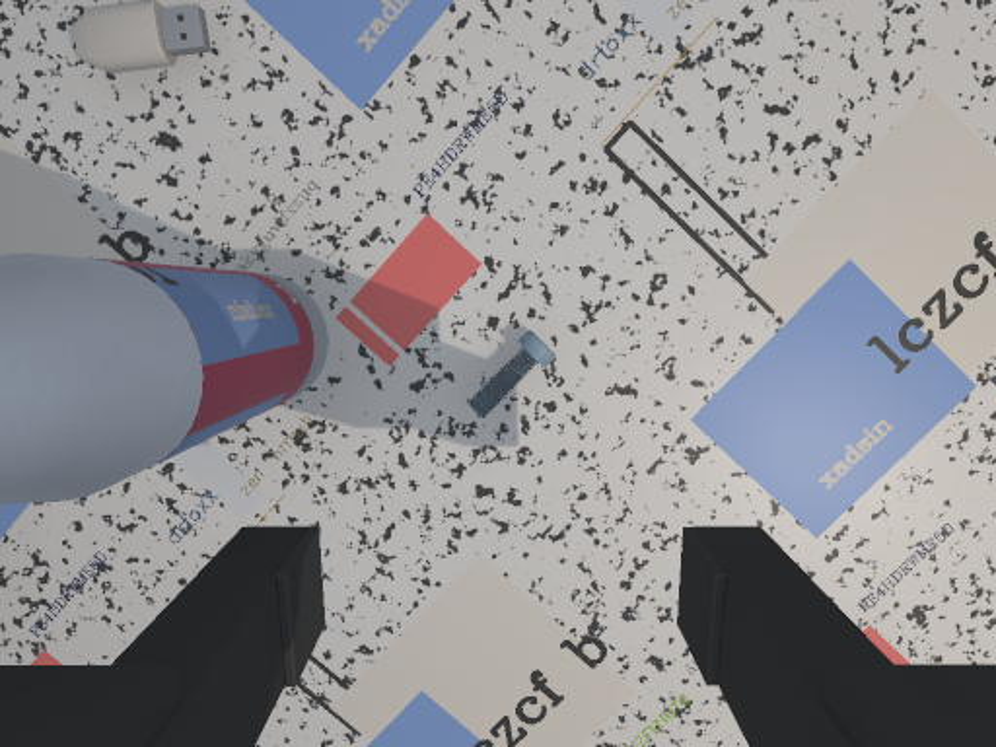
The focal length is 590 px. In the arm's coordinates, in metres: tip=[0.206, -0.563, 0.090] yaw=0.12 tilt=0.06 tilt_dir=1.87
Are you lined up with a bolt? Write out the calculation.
Bolt: at (512, 374)
Spot straight below the gripper: (503, 470)
Offset right in the picture ~ 0.003 m
Offset up in the picture ~ 0.034 m
Picture right, in the arm's axes = (cos(yaw), sin(yaw)) = (cos(0.12), sin(0.12)) = (0.993, 0.120)
Picture up, in the arm's axes = (-sin(yaw), cos(yaw)) = (-0.120, 0.993)
Move = offset right * picture right + offset up * picture up = 0.003 * (0.993, 0.120) + 0.034 * (-0.120, 0.993) = (-0.001, 0.034) m
Target = tip + move = (0.206, -0.563) + (-0.001, 0.034) = (0.205, -0.529) m
Length of the move = sqrt((-0.001)**2 + 0.034**2) = 0.034 m
Lined up (within 0.02 m)? 0.034 >= 0.02, so no
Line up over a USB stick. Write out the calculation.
USB stick: at (139, 35)
Spot straight below the gripper: (503, 470)
Offset right in the picture ~ -0.108 m
Offset up in the picture ~ 0.135 m
Picture right, in the arm's axes = (cos(yaw), sin(yaw)) = (cos(0.12), sin(0.12)) = (0.993, 0.120)
Picture up, in the arm's axes = (-sin(yaw), cos(yaw)) = (-0.120, 0.993)
Move = offset right * picture right + offset up * picture up = -0.108 * (0.993, 0.120) + 0.135 * (-0.120, 0.993) = (-0.123, 0.121) m
Target = tip + move = (0.206, -0.563) + (-0.123, 0.121) = (0.083, -0.442) m
Length of the move = sqrt((-0.123)**2 + 0.121**2) = 0.173 m
Lined up before the move (within 0.02 m)? 0.173 >= 0.02, so no
